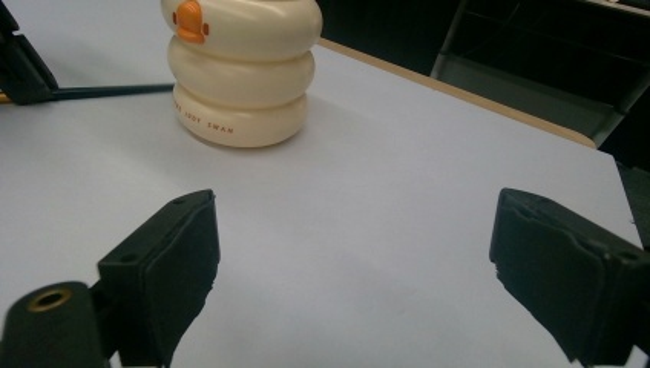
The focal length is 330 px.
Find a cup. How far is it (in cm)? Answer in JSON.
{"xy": [241, 69], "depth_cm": 20.4}
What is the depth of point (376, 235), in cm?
20.5
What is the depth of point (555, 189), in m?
0.28
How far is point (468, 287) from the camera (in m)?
0.19
